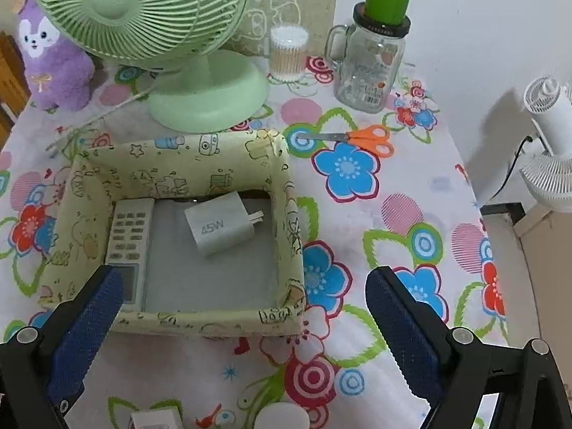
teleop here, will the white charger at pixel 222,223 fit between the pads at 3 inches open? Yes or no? Yes
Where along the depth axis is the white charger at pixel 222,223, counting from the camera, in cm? 28.9 centimeters
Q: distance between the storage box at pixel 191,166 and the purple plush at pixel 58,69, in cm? 29.2 centimeters
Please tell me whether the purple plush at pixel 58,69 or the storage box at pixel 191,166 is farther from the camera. The purple plush
